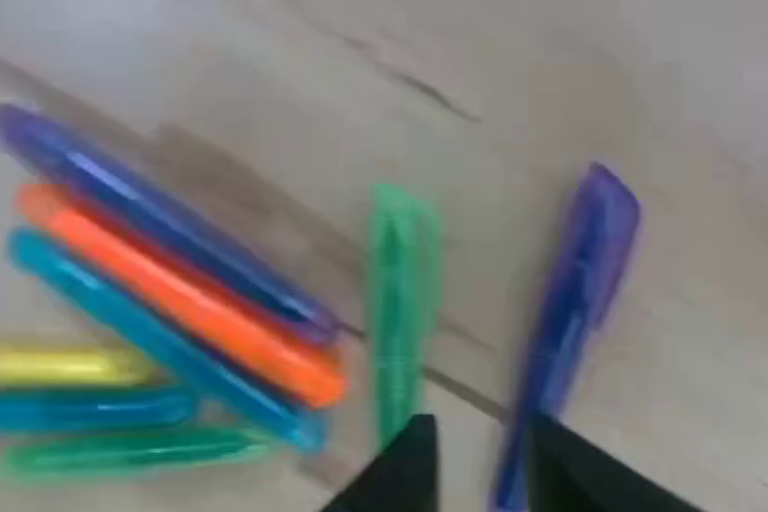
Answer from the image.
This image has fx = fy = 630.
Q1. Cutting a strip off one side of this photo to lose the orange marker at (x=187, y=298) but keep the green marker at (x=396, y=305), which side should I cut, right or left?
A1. Left.

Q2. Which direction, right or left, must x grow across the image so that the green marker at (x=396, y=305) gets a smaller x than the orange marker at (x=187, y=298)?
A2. Left.

